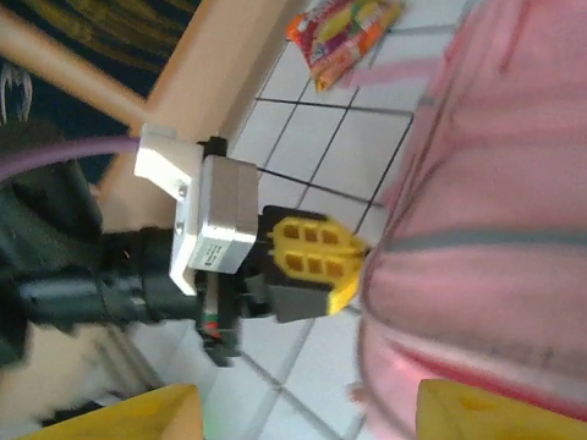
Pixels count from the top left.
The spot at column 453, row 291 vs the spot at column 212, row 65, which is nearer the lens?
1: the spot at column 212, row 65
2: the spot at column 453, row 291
2

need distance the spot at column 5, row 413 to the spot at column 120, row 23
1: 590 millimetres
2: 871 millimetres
1

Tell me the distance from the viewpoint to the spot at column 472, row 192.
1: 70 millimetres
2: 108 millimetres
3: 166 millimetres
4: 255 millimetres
4

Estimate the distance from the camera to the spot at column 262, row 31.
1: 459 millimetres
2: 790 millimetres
2

